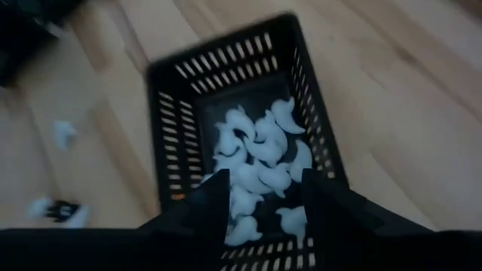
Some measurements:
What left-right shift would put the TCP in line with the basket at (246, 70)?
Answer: left 0.007 m
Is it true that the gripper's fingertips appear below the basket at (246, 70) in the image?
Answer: yes
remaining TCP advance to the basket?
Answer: 0.107 m
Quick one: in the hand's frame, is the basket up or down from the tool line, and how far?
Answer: up 0.035 m
